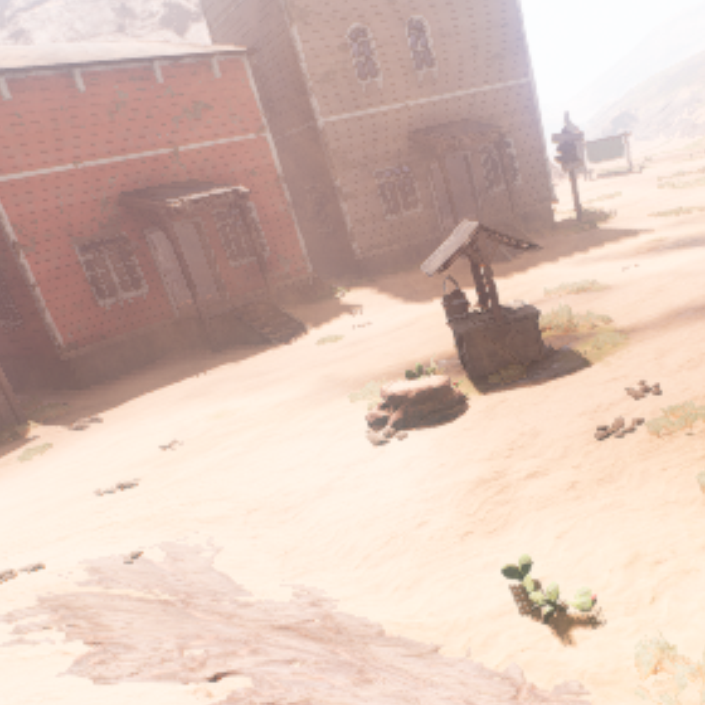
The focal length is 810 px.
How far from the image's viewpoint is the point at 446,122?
93.5 ft

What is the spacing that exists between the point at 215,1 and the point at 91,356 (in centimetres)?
1542

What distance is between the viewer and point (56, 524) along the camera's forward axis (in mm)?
11191

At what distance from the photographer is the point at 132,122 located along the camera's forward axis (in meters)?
23.5

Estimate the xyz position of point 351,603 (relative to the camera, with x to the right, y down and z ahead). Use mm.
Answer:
(-15, 2178, 6873)

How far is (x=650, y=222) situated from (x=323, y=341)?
1290 cm

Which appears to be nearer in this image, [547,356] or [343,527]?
[343,527]

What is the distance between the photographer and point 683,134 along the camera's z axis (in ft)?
213

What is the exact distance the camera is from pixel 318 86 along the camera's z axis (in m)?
26.9

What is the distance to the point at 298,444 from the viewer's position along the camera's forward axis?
12.8m

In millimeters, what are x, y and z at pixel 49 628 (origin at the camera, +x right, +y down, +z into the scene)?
(-1308, 1234, 3714)

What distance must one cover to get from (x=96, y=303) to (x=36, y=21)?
50.9m

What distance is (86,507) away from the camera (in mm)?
12133

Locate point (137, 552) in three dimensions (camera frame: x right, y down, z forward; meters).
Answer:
(-1.96, 1.92, 7.88)

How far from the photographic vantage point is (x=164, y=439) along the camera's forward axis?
49.9ft

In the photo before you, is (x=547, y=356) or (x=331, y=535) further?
(x=547, y=356)

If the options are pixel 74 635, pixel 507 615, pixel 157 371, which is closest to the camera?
pixel 74 635

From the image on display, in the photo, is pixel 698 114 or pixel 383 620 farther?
pixel 698 114

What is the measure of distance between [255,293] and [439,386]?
14371 millimetres

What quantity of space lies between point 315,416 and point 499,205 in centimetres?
1766

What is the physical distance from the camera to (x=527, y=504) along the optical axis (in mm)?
8075

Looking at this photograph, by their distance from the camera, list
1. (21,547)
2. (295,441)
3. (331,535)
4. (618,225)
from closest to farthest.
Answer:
(331,535) < (21,547) < (295,441) < (618,225)

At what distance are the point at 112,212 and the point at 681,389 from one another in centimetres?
1669
